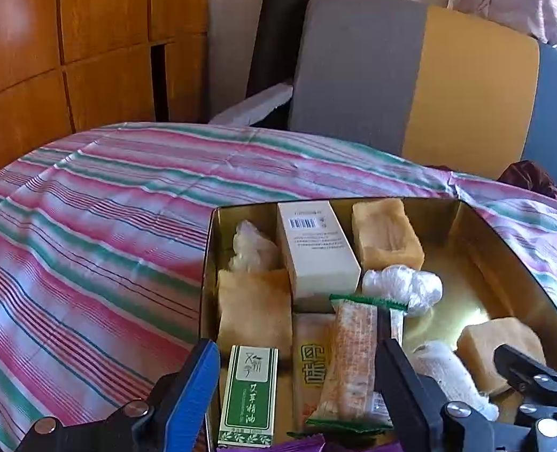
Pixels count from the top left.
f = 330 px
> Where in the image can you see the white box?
(315, 247)
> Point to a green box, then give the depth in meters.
(248, 397), 0.17 m
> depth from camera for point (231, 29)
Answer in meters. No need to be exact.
1.23 m
